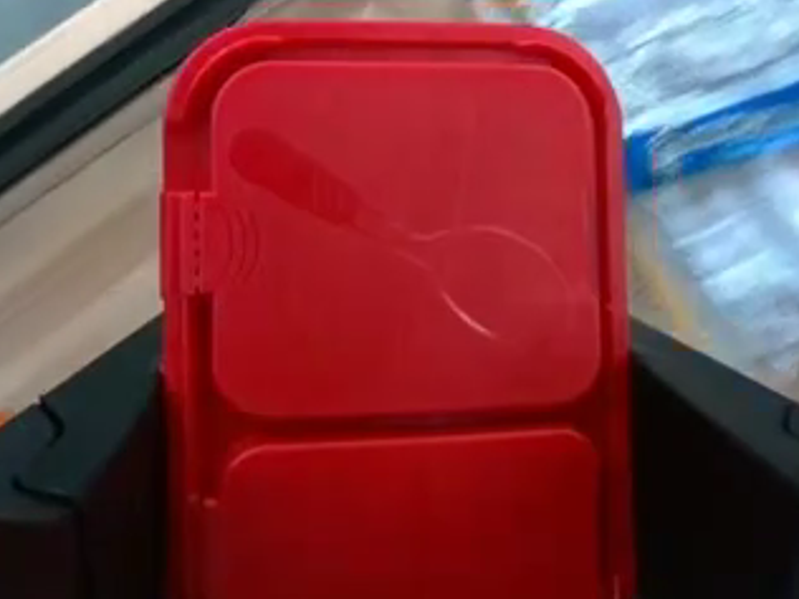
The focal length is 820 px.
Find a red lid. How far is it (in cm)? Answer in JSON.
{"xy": [395, 357], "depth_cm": 7.8}
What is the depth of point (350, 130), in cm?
8.0
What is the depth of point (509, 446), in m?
0.078
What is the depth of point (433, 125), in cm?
8.0
